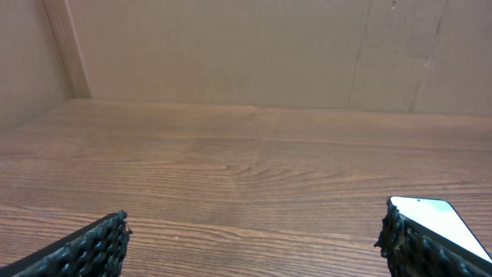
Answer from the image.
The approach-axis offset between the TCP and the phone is 16.1 centimetres.
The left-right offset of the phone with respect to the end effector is 22.9 centimetres to the right.
